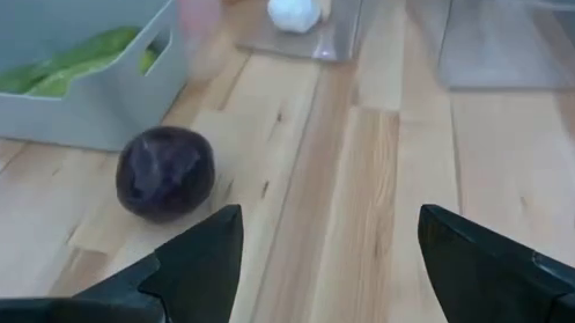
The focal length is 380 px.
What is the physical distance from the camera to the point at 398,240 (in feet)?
0.800

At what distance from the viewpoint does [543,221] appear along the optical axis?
0.809 feet

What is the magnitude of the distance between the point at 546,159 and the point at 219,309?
0.965ft

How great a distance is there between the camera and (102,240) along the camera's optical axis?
0.838ft

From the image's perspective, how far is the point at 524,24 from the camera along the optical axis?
0.922ft

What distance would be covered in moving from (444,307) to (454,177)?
0.206m

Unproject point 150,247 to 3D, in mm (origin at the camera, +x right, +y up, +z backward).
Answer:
(-90, -57, -250)

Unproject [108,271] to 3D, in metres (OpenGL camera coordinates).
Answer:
(-0.114, -0.070, -0.240)

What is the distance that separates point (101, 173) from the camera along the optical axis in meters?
0.295

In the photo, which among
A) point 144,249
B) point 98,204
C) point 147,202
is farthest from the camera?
point 98,204

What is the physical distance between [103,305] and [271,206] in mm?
223

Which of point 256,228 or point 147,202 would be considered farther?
point 256,228

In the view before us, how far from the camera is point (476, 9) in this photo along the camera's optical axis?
0.279m

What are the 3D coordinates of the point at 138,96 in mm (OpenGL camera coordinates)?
(-115, 50, -290)

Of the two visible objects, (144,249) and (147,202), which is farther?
(144,249)

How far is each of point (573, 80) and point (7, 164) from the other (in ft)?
1.609

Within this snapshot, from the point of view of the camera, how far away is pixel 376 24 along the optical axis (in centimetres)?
42.4

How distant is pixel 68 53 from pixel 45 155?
95mm

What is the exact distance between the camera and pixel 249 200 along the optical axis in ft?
0.888

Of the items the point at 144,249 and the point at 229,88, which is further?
the point at 229,88

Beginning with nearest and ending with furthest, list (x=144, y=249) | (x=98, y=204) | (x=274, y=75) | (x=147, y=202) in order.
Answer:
(x=147, y=202) < (x=144, y=249) < (x=98, y=204) < (x=274, y=75)

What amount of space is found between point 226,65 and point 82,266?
0.751ft

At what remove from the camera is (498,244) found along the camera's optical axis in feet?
0.252
